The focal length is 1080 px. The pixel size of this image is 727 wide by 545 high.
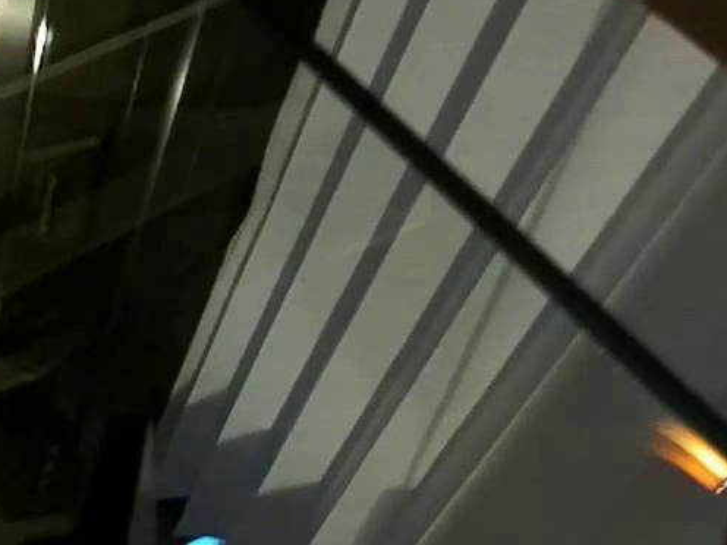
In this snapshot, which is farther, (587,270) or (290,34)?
(290,34)

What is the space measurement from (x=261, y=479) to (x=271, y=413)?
4.2 cm

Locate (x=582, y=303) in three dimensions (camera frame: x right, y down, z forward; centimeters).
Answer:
(7.3, 1.1, 37.5)

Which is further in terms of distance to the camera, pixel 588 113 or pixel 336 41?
pixel 336 41

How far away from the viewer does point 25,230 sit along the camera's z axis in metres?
0.492

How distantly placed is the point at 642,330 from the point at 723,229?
0.152 ft

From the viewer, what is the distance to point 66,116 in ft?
1.502

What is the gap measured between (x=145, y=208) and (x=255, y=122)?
0.226 ft

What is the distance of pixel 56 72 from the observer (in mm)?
441

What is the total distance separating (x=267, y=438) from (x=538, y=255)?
0.650 feet

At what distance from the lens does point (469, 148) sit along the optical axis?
391 millimetres

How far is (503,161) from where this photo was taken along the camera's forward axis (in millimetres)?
382

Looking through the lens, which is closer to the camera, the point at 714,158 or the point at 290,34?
the point at 714,158

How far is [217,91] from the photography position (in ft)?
1.461

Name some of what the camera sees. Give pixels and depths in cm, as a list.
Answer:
- pane (122, 163): 47.1 cm

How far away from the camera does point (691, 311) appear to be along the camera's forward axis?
1.137ft

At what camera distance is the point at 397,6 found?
0.393 m

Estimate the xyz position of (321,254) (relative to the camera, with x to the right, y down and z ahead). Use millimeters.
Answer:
(-19, -8, 463)
